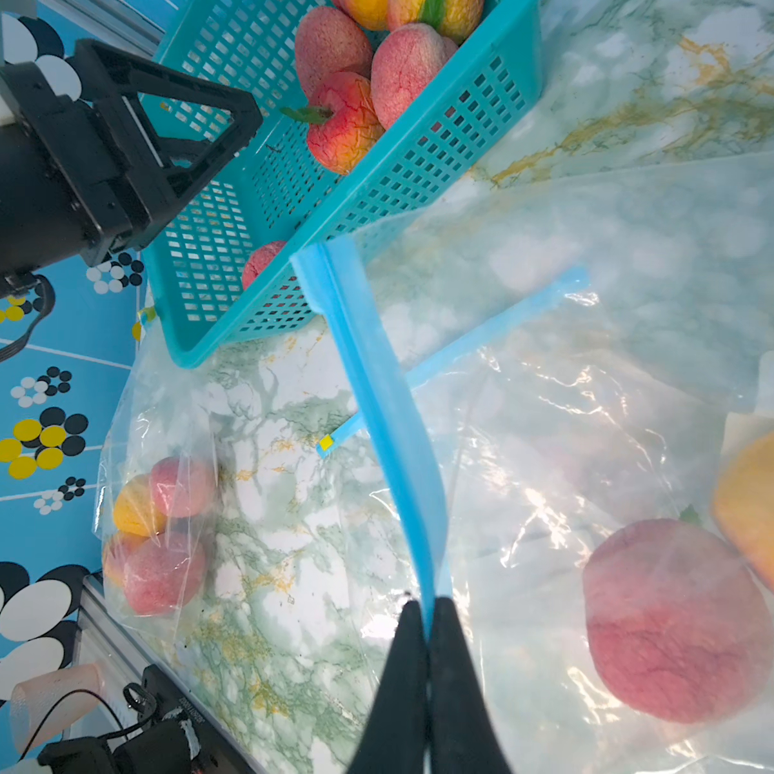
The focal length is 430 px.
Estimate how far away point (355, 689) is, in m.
0.35
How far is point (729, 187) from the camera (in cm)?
23.3
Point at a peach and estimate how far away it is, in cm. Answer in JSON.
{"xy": [332, 44], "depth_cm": 32.8}
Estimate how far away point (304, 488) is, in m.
0.39
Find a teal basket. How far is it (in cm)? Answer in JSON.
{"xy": [272, 197], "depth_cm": 43.9}
